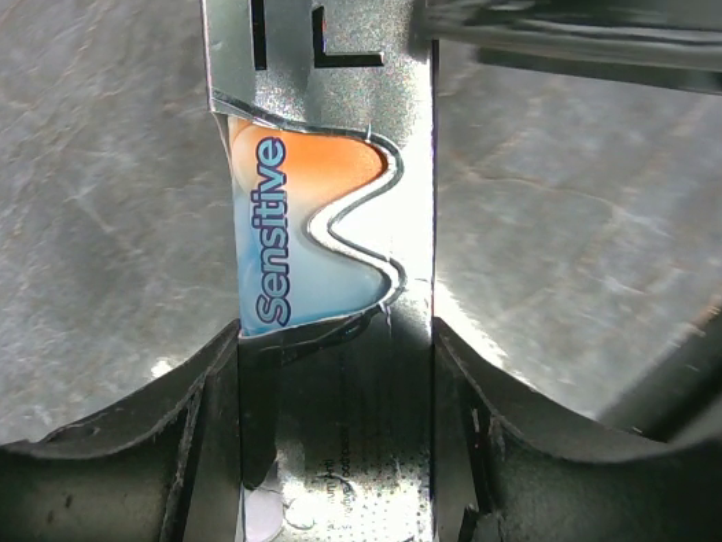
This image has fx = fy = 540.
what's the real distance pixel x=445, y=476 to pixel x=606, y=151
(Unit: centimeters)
22.5 centimeters

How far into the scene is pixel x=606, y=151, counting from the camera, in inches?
10.9 inches

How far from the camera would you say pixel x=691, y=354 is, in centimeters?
28.9 centimeters

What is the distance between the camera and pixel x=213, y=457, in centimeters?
9.3 centimeters

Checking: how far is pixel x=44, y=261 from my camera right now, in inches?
9.5 inches

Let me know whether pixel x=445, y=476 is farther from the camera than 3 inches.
Yep

